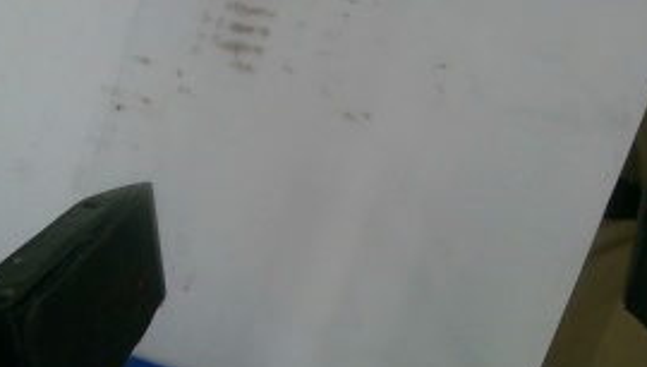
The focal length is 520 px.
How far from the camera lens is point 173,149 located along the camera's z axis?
31.3cm

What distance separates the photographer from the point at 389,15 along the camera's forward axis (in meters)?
0.311

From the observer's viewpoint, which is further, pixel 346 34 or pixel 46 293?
pixel 346 34

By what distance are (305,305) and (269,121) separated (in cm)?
11.5

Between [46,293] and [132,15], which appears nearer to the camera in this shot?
[46,293]

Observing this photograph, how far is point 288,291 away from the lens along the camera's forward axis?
0.322 meters

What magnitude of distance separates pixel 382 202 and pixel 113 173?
16.2cm

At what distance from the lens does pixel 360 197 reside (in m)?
0.319

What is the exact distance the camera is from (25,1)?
0.305 metres

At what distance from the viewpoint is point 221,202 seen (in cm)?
31.6

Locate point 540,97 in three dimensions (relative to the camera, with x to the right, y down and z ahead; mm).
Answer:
(134, -53, 315)

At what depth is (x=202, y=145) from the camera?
1.026 ft

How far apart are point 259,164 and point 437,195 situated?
0.361 feet

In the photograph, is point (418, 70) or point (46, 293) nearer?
point (46, 293)

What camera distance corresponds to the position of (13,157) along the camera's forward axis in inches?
12.39

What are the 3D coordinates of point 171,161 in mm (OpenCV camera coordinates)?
(-90, -13, 313)

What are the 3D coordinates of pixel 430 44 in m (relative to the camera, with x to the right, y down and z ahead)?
(0.065, -0.085, 0.313)

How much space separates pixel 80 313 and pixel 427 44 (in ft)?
0.916

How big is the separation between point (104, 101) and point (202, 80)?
2.34 inches

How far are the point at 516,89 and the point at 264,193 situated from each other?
0.166m

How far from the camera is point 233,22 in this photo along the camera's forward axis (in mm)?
308
